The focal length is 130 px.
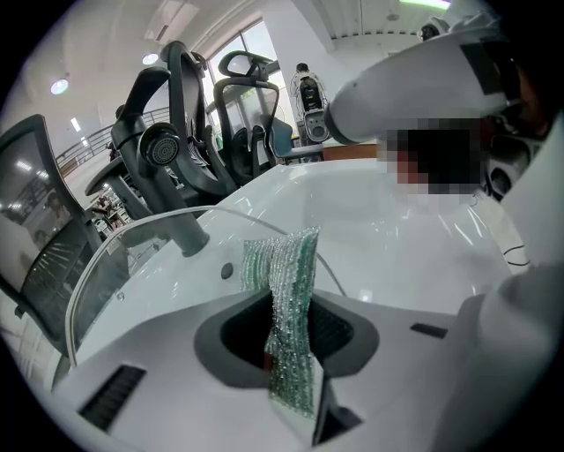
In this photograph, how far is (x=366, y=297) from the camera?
0.532 feet

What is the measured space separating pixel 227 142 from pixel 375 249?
2.752ft

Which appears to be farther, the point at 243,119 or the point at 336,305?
the point at 243,119

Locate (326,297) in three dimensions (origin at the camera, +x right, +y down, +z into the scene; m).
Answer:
(0.031, 0.050, 0.084)

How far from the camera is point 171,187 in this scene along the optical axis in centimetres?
12.3

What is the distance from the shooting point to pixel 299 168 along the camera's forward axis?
34.2 centimetres

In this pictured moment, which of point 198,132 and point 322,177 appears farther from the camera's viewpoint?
point 198,132

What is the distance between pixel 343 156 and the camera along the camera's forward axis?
781mm

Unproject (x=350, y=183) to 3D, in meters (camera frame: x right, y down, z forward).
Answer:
(0.141, -0.088, 0.253)

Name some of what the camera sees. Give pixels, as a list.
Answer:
- green mesh scouring cloth (292,290)

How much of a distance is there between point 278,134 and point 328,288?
47.24 inches

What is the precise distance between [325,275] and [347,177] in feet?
0.662

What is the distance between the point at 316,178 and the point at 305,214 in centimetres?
8.4

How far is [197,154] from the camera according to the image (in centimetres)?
48.3

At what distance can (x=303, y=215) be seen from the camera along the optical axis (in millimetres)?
295

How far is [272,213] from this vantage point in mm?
223

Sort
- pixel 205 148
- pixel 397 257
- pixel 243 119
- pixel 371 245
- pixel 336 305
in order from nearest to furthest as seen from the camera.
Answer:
pixel 336 305 → pixel 397 257 → pixel 371 245 → pixel 205 148 → pixel 243 119

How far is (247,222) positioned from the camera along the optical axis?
18.5 cm
